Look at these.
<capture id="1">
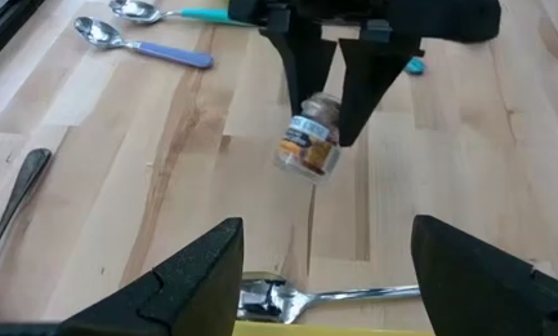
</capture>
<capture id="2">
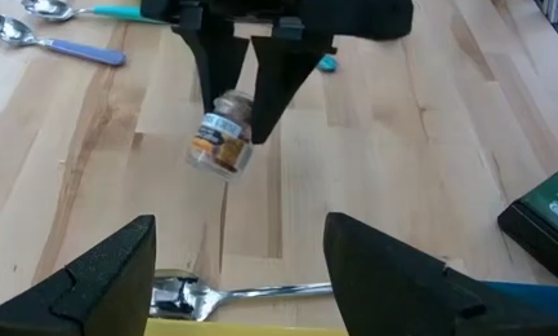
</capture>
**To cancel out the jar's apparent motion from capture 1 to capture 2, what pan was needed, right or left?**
left

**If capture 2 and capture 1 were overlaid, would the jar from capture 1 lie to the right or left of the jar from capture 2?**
right

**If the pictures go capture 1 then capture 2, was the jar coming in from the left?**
no

